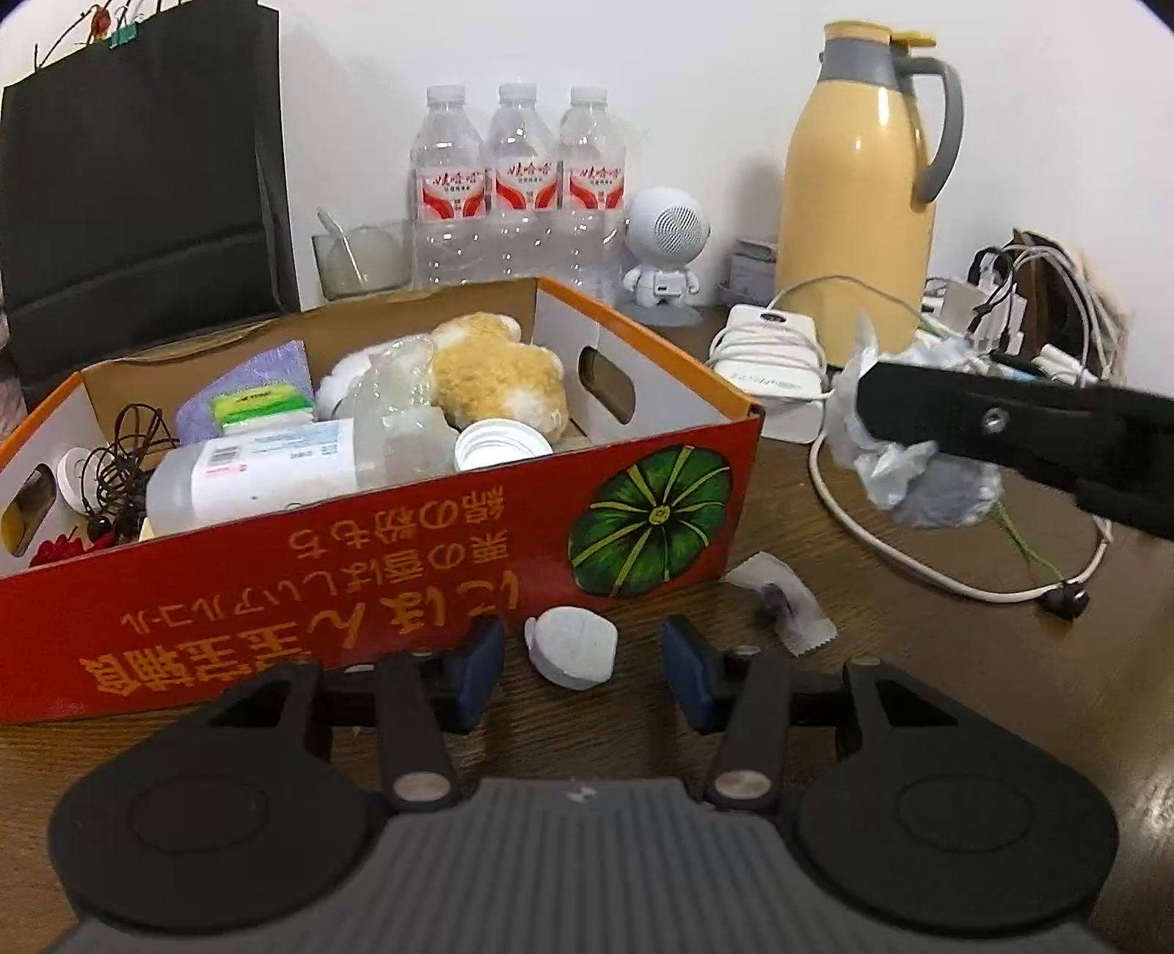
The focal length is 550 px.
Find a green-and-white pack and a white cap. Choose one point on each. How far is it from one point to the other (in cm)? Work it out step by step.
Green-and-white pack: at (257, 408), depth: about 23.0 cm
White cap: at (500, 445), depth: about 22.4 cm
Difference in the image plane: about 12.5 cm
Depth difference = 23.0 - 22.4 = 0.6 cm
Total distance = sqrt(difference in the image plane^2 + depth difference^2) = sqrt(12.5^2 + 0.6^2) = 12.5 cm
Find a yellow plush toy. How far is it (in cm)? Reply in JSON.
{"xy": [500, 375], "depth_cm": 25.5}
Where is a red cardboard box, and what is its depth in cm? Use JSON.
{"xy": [412, 580], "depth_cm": 15.1}
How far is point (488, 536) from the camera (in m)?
0.152
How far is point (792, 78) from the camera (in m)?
0.458
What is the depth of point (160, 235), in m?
0.268
